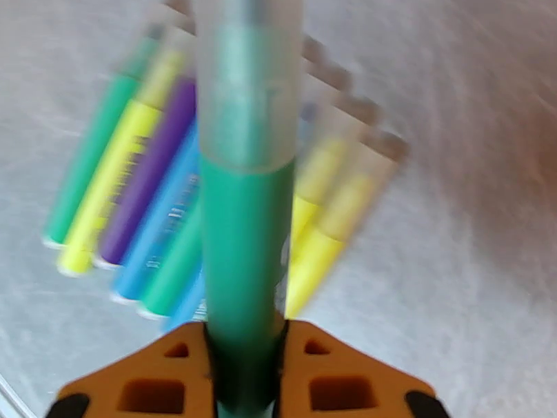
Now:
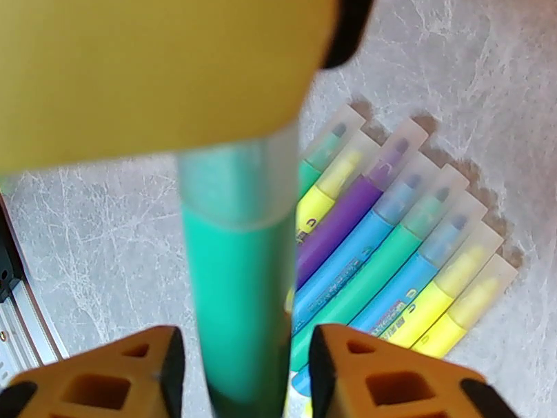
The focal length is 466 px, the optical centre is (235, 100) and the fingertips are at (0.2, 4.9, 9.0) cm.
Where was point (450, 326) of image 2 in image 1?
[320, 239]
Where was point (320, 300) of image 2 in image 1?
[165, 227]
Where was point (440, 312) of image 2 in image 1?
[303, 224]
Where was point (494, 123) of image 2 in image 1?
out of view
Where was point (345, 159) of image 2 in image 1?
[164, 63]
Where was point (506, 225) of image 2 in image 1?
[368, 108]
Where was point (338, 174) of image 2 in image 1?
[159, 81]
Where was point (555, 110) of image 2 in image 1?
out of view
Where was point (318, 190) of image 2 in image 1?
[140, 102]
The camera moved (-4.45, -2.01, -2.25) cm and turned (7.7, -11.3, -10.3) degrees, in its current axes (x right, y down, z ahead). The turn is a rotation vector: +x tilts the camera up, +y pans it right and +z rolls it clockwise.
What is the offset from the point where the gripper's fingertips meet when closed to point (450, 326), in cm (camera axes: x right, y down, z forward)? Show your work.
In image 1: (320, 239)
Lens distortion: too large to triangulate
Depth ≈ 17.0 cm
Right of the camera ≈ 9.6 cm
Down from the camera ≈ 10.0 cm
Offset = (right, down, depth) - fingertips = (9.6, 10.0, 17.0) - (0.2, 4.9, 9.0) = (9.4, 5.1, 8.0) cm
Between the fingers? no
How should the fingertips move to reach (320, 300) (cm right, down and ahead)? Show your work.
In image 1: (165, 227)
Lens distortion: too large to triangulate
Depth ≈ 20.5 cm
Right of the camera ≈ 4.1 cm
Down from the camera ≈ 9.6 cm
Offset = (right, down, depth) - fingertips = (4.1, 9.6, 20.5) - (0.2, 4.9, 9.0) = (3.9, 4.7, 11.5) cm
Between the fingers? no
